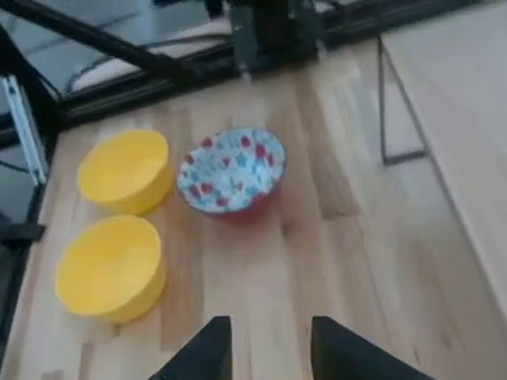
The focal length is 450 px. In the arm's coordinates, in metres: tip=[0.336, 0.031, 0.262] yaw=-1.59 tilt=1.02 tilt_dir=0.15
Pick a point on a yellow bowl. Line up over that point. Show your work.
Yellow bowl: pixel (112, 270)
Where the gripper would land: below the picture
Gap right in the picture ≈ -0.220 m
Gap up in the picture ≈ 0.237 m
Picture right, in the arm's axes = (cos(yaw), sin(yaw)) = (cos(-1.59), sin(-1.59)) = (-0.019, -1.000)
Picture up, in the arm's axes = (-sin(yaw), cos(yaw)) = (1.000, -0.019)
Move = gap right × picture right + gap up × picture up = -0.220 × (-0.019, -1.000) + 0.237 × (1.000, -0.019) = (0.241, 0.215) m
Goal = tip + move = (0.336, 0.031) + (0.241, 0.215) = (0.577, 0.246) m
Distance to move = √(0.241² + 0.215²) = 0.323 m
Lined up before the move (within 0.02 m)? 0.323 ≥ 0.02, so no
